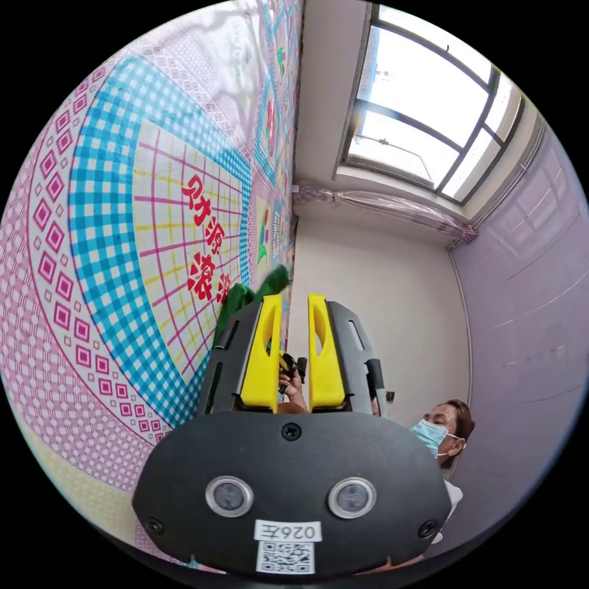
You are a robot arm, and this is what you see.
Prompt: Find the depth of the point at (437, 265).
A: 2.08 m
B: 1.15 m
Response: A

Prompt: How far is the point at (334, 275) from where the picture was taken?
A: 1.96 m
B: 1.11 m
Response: A

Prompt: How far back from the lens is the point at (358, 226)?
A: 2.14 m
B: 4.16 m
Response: A

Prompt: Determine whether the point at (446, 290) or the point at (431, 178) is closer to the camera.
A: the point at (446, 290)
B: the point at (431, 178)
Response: B

